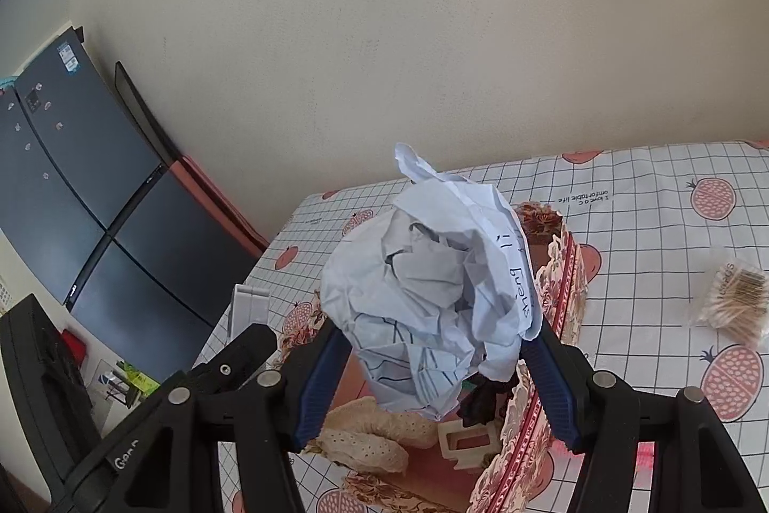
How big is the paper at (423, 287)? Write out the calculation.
Real size: about 6.8 cm
Opposite edges: (342, 239), (520, 345)
Size in the image = sqrt((520 - 342)^2 + (345 - 239)^2) = 207 px
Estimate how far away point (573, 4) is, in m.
0.33
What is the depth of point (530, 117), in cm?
50.2
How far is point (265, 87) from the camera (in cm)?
68.9
